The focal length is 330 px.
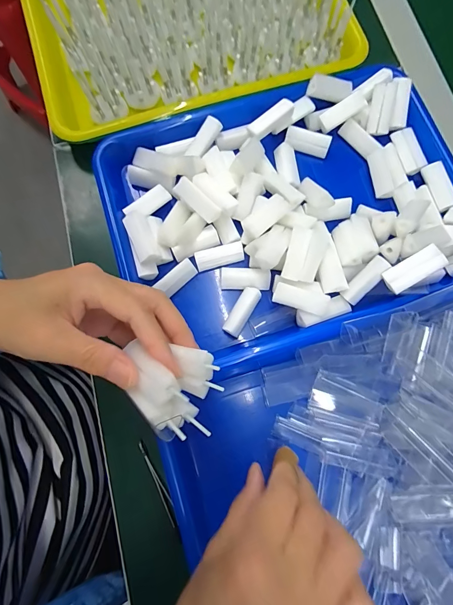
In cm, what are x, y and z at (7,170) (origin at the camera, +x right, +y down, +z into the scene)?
(-74.2, -44.7, 111.6)

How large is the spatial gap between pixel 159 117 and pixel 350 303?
0.845ft

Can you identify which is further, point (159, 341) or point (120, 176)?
point (120, 176)

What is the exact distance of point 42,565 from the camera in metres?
0.28

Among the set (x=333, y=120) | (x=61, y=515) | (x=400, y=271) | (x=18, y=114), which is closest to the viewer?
(x=400, y=271)

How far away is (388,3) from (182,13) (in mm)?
418

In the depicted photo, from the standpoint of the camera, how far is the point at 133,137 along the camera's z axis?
1.063 ft

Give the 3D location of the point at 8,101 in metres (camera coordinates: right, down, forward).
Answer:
(-0.701, -0.646, 1.060)

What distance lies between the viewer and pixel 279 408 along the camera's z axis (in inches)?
11.35

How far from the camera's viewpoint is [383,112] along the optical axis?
0.33 m

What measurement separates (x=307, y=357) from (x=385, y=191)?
0.18 m

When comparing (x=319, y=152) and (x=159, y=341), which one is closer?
(x=159, y=341)

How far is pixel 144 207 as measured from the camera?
0.31m

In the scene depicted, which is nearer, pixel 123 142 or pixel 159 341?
pixel 159 341

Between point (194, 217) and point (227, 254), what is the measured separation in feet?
0.15

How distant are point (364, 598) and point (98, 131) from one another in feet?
1.34

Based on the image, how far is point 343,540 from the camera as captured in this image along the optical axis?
0.19 metres

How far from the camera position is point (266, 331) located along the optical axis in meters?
0.30

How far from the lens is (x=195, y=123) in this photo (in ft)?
1.07

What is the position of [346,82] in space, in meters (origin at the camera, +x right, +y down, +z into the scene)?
(0.122, -0.223, 0.334)

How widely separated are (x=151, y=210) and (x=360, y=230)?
197mm

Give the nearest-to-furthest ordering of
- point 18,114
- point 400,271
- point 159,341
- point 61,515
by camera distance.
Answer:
point 159,341
point 400,271
point 61,515
point 18,114

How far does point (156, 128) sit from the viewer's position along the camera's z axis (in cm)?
32.7
